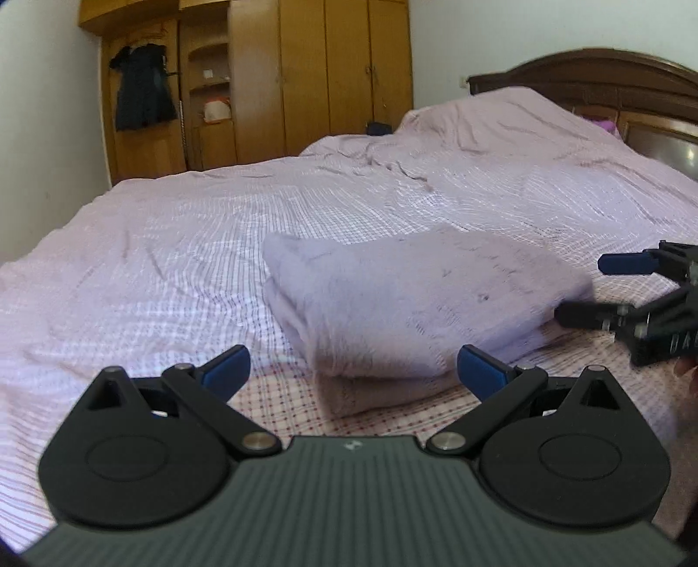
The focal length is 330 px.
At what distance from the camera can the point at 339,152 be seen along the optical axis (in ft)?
4.600

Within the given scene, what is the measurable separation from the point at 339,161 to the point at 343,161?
1.7 cm

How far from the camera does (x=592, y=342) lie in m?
0.205

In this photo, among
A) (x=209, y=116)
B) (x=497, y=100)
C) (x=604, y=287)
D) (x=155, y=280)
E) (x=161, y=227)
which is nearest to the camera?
(x=604, y=287)

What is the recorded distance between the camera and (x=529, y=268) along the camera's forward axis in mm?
205

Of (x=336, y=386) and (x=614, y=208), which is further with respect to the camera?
(x=614, y=208)

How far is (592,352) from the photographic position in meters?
0.195

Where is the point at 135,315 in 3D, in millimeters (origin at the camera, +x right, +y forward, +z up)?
(-236, 293, -46)

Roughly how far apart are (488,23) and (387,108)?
4.662 ft

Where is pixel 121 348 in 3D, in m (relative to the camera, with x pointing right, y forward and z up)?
(-0.217, 0.242, -0.071)

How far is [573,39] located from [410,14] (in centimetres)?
206.5

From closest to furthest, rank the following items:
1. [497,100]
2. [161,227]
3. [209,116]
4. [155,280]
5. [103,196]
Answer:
1. [155,280]
2. [161,227]
3. [103,196]
4. [497,100]
5. [209,116]

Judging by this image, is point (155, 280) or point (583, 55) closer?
point (155, 280)

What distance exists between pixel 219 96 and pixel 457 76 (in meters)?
2.277

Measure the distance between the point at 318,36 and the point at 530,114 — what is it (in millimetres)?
2231

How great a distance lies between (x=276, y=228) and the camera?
52.1 cm

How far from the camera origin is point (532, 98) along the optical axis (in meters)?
1.160

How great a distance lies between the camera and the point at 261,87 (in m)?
2.438

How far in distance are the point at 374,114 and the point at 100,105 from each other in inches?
118.31

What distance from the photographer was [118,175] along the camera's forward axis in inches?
109.00

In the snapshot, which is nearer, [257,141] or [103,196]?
[103,196]

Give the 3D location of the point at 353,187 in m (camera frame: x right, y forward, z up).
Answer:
(0.000, 0.800, 0.212)

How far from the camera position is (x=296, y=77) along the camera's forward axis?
8.220 feet
